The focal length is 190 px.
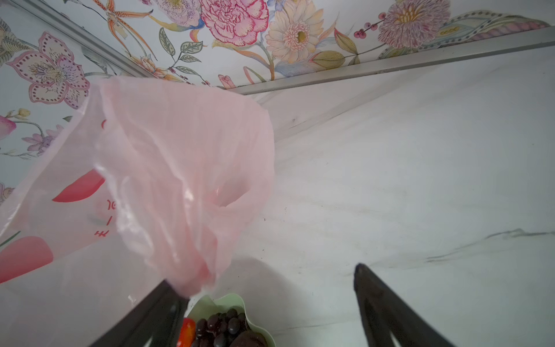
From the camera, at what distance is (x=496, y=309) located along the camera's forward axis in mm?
202

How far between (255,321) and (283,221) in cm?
16.4

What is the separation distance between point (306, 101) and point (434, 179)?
0.253 m

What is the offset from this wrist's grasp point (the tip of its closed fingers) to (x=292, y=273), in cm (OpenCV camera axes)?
(3.9, 12.2, 23.2)

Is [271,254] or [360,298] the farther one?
[271,254]

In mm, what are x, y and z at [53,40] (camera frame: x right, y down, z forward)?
(-558, -298, 498)

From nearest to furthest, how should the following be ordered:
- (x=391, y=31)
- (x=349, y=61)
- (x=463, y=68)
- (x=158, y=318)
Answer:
(x=158, y=318) → (x=463, y=68) → (x=391, y=31) → (x=349, y=61)

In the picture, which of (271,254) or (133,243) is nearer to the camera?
(133,243)

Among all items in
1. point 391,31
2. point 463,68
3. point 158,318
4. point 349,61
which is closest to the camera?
point 158,318

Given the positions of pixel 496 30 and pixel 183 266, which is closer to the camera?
pixel 183 266

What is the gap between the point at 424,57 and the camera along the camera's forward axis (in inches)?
12.53

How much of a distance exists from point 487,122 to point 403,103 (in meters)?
0.097

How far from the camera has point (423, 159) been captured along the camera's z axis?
0.271 m

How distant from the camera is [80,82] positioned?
547 millimetres

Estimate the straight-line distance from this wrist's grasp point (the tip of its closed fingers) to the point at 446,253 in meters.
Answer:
0.260

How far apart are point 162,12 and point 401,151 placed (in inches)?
20.72

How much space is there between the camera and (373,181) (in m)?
0.298

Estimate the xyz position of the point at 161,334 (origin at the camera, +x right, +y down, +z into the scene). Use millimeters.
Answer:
(-43, 64, 77)

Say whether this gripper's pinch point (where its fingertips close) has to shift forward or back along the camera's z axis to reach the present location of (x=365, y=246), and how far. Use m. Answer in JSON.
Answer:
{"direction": "forward", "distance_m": 0.186}

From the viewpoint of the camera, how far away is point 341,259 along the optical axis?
29.3 centimetres

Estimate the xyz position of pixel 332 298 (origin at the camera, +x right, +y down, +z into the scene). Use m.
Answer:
(0.092, 0.185, 0.285)

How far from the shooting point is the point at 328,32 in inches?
14.09

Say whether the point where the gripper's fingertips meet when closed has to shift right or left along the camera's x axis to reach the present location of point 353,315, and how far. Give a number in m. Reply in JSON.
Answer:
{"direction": "right", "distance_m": 0.116}

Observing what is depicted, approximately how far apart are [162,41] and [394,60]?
53.3cm

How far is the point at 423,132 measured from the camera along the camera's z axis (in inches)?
11.04

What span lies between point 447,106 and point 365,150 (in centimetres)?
11.7

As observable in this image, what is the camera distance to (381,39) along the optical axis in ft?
1.119
